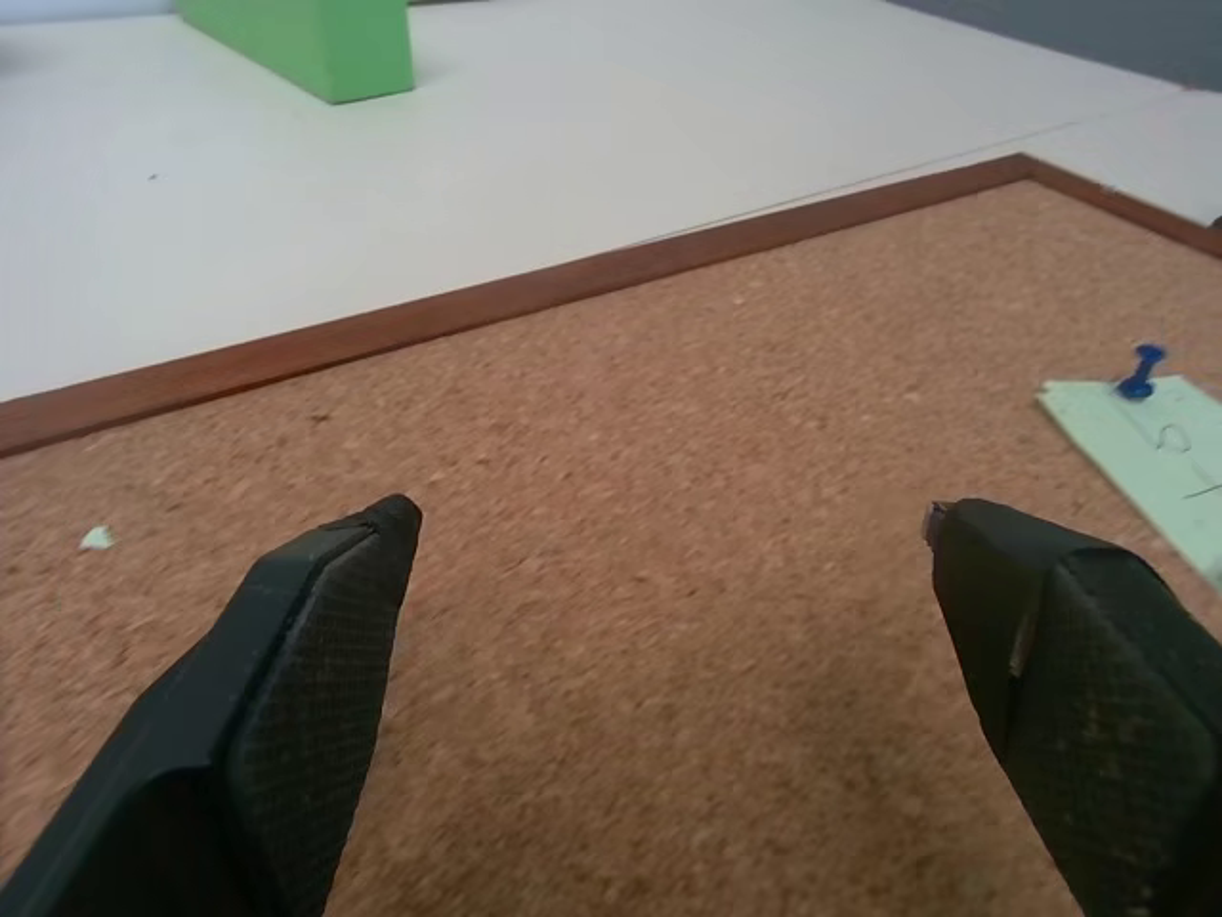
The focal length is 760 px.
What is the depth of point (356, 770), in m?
0.08
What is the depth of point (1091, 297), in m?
0.23
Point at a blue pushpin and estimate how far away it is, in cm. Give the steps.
Pixel: (1140, 369)
Edge pixels: (1129, 400), (1156, 346)
Size in the image = √((1156 − 1129)² + (400 − 346)²) = 60 px
Physical size ≈ 1.5 cm
Distance from the camera = focal length × physical size / size in the image = 760 × 1.5 / 60 = 19.0 cm
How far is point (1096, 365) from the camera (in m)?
0.20
